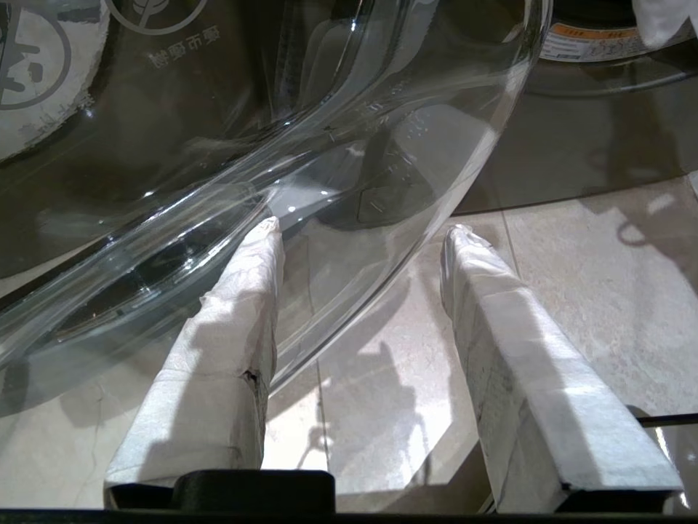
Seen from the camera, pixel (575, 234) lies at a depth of 31.3 in.
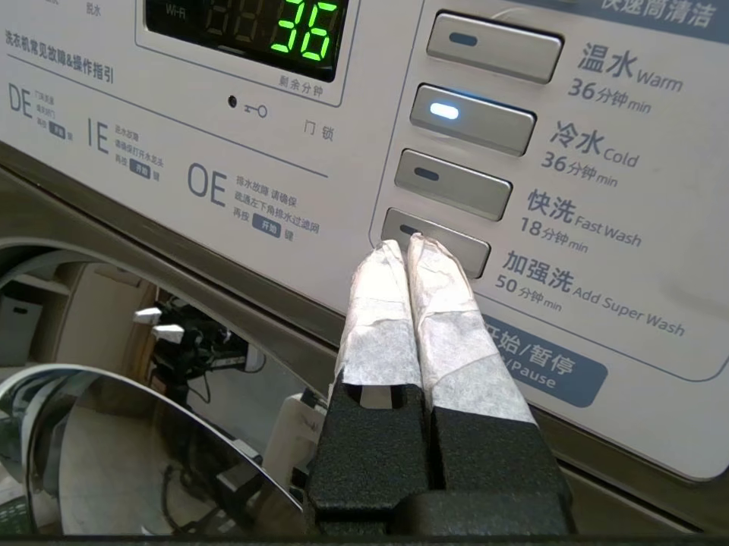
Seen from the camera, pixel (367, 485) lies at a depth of 2.7 in.
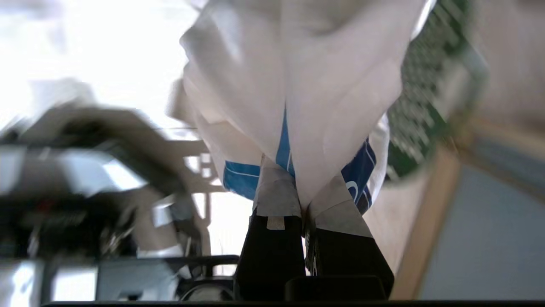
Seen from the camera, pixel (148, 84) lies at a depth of 28.7 in.
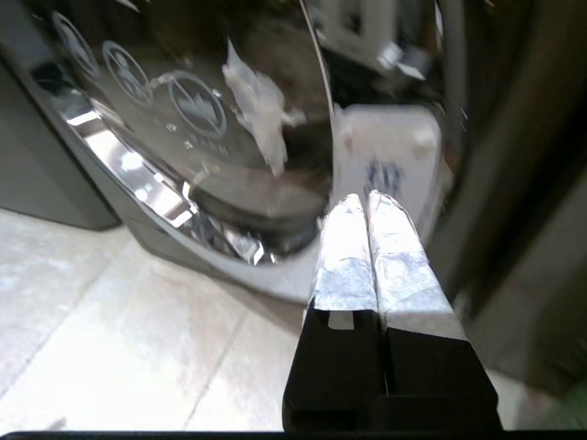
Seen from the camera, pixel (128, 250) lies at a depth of 36.0 in.
